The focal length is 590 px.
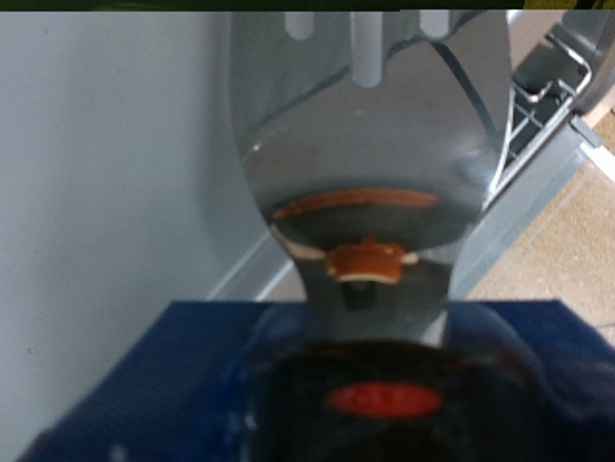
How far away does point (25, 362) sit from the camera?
0.152 m

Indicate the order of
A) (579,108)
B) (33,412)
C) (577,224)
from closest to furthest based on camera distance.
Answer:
(33,412)
(579,108)
(577,224)

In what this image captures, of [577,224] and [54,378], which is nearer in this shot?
[54,378]

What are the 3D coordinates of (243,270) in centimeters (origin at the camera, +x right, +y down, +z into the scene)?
(-1.9, 1.0, 15.1)

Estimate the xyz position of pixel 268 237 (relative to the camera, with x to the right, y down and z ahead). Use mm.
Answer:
(-13, 2, 152)

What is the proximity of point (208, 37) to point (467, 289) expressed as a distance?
8.36 inches

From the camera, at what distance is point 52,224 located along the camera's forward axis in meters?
0.157

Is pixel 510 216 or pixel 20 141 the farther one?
pixel 510 216

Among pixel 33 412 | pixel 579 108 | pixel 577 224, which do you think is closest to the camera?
pixel 33 412

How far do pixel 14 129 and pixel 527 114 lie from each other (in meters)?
0.227

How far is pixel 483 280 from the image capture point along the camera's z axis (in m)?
0.322

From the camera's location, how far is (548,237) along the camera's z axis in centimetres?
38.5

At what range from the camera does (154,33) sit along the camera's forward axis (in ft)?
0.532

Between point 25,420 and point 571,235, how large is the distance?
338 millimetres

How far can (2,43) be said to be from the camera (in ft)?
0.544

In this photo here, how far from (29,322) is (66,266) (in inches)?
0.67

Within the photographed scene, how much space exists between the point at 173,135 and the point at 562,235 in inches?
11.91

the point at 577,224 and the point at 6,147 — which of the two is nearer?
the point at 6,147

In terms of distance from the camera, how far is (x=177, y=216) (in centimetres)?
15.4

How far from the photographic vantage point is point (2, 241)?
0.157 metres

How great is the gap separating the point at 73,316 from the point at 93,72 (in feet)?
0.217

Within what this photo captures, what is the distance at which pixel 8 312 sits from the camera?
0.154 meters

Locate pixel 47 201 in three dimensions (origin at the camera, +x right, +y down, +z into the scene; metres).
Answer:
(-0.072, -0.008, 0.158)
